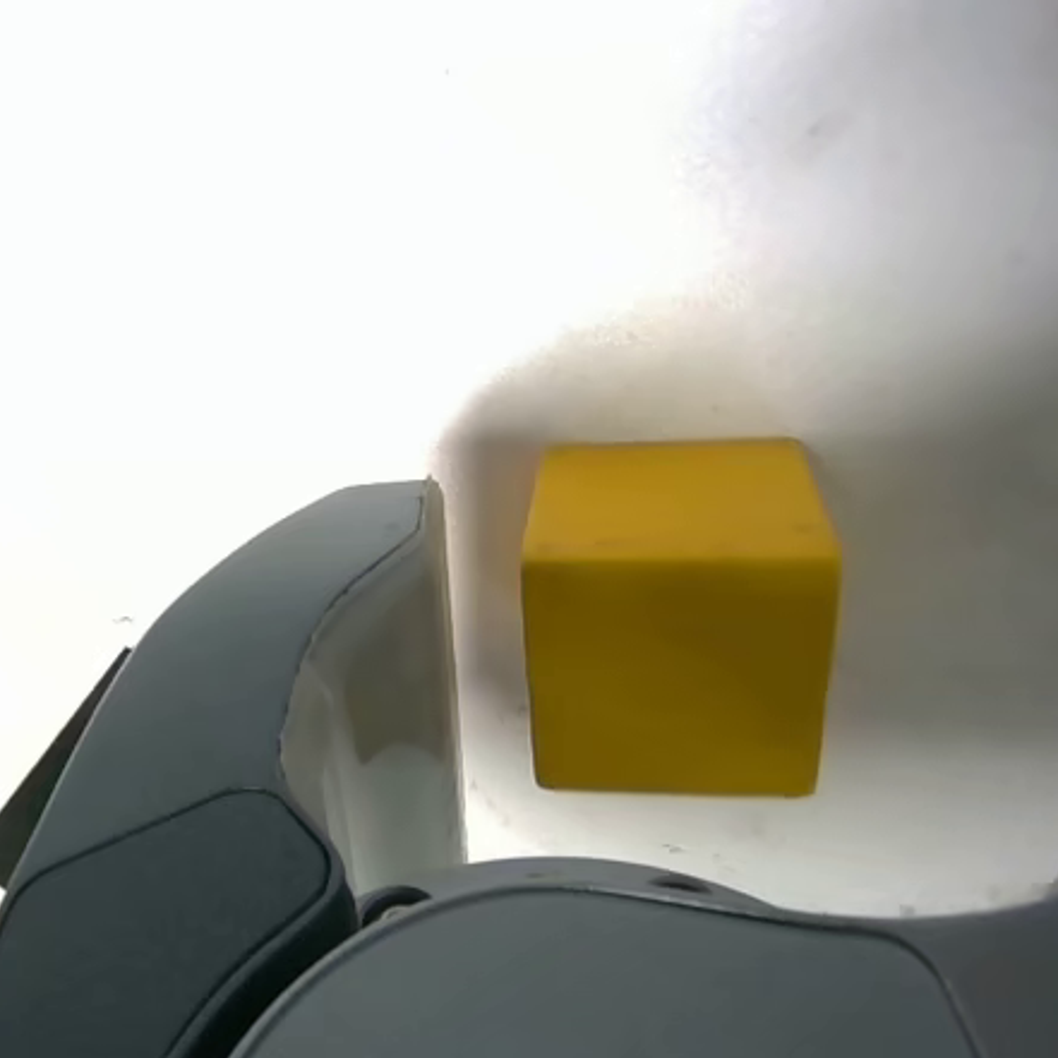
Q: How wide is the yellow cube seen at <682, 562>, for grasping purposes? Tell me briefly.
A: Close to 4.0cm.
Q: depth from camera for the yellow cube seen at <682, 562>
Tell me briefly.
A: The camera is 12.0cm from the yellow cube seen at <682, 562>.
